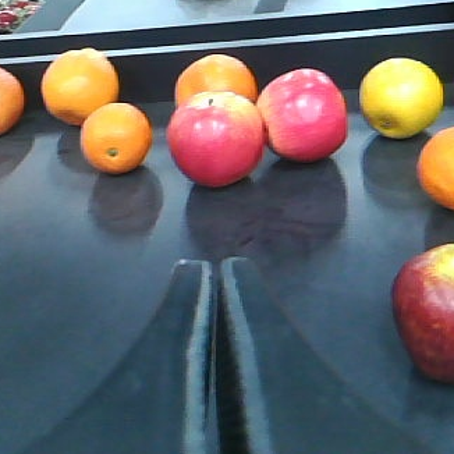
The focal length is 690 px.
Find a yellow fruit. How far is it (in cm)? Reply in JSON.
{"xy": [400, 95], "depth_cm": 69.7}
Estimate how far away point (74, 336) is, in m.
0.524
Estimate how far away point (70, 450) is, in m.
0.065
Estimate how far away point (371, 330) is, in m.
0.486
